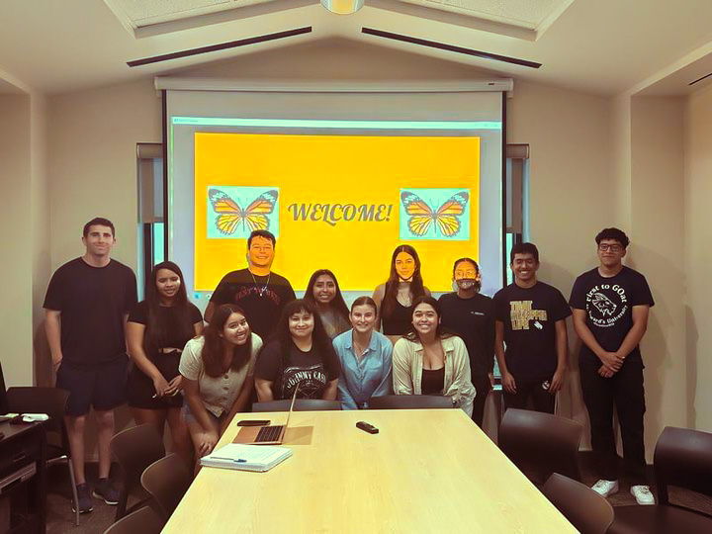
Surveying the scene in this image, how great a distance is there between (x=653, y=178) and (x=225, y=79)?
3485 mm

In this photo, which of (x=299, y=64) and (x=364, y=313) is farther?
(x=299, y=64)

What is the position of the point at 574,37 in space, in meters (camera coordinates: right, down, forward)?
(1.46, -1.54, 3.77)

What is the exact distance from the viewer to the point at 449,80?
4617mm

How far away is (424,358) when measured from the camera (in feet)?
11.5

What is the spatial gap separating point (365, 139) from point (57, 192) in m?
2.51

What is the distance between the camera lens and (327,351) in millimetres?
3492

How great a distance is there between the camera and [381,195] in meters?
4.60

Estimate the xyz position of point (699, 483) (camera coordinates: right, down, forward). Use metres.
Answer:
(1.47, 0.92, 2.41)

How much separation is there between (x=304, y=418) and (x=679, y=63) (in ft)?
11.2

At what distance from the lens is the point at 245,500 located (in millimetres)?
1867

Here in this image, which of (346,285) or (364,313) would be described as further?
(346,285)

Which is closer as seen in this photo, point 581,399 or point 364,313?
point 364,313

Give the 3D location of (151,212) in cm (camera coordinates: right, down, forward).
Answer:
(-168, -45, 466)

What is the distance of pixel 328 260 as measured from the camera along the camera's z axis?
4.59 m

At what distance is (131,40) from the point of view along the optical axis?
3.80 meters

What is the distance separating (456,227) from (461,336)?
97 cm

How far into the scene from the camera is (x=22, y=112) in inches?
166

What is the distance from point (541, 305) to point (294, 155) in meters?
2.26

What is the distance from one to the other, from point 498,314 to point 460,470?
7.54ft

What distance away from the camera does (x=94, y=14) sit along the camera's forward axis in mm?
3357
